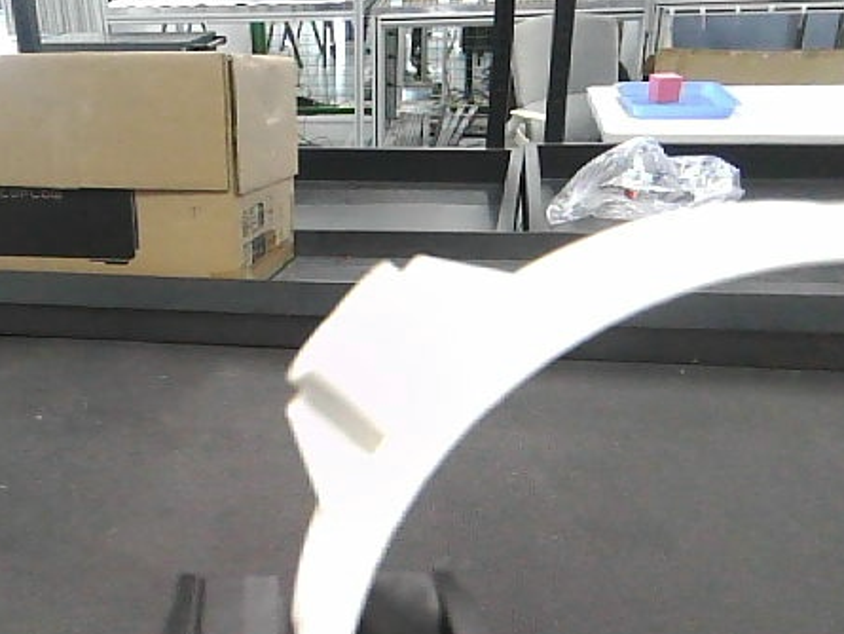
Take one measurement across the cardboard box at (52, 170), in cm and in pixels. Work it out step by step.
Physical size ≈ 21.6 cm
Endpoints: (52, 55), (52, 270)
Size in pixels = 270 - 55 = 215 px
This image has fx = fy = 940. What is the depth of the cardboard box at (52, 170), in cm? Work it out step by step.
Depth = focal length * physical size / size in pixels = 940 * 21.6 / 215 = 94.4 cm
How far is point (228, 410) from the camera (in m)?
0.861
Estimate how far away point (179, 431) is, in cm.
83.1
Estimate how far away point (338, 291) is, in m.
0.922
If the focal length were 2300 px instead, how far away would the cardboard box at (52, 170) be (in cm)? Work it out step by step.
Depth = focal length * physical size / size in pixels = 2300 * 21.6 / 215 = 231.1 cm
